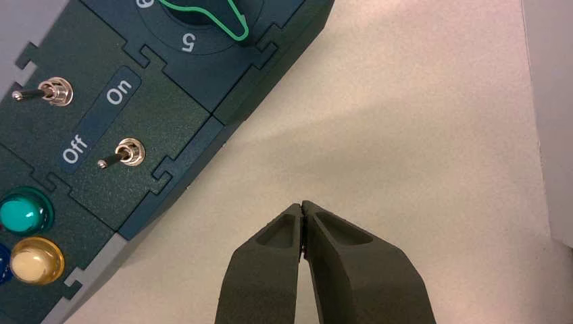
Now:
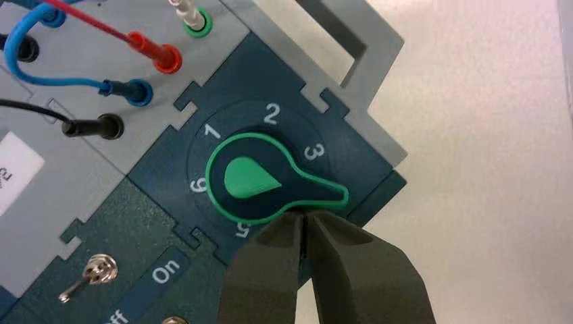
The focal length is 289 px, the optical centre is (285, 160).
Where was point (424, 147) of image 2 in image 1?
[377, 15]
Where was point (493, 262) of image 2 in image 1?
[448, 130]
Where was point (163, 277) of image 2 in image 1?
[116, 98]
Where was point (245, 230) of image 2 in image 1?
[190, 44]
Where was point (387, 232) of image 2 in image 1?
[346, 103]
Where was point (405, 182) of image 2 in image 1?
out of view
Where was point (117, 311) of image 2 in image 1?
[77, 136]
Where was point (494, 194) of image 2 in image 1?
[447, 61]
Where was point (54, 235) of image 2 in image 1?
[9, 61]
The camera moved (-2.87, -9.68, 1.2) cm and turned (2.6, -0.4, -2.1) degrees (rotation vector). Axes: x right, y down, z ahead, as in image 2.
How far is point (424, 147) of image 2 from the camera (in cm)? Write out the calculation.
Same point in image 1: (377, 15)
Lens distortion: small
With the camera's turn undone = (377, 15) rotated by (-2.6, 0.4, 2.1) degrees = (382, 34)
Parallax in y = 34 - 147 = -113 px
Pixels from centre = 34 - 160 = -126 px
Depth = (focal length * move down - pixels from centre * move ahead) / parallax = (289 * (-9.68) - (-126) * 1.2) / (-113) = (-2797.52 - (-151.2)) / (-113) = -2646.32 / (-113) = 23.4 cm
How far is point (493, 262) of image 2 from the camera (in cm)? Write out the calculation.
Same point in image 1: (448, 130)
Lens distortion: small
With the camera's turn undone = (448, 130) rotated by (-2.6, 0.4, 2.1) degrees = (451, 149)
Parallax in y = 149 - 262 = -113 px
Pixels from centre = 149 - 160 = -11 px
Depth = (focal length * move down - pixels from centre * move ahead) / parallax = (289 * (-9.68) - (-11) * 1.2) / (-113) = (-2797.52 - (-13.2)) / (-113) = -2784.32 / (-113) = 24.6 cm
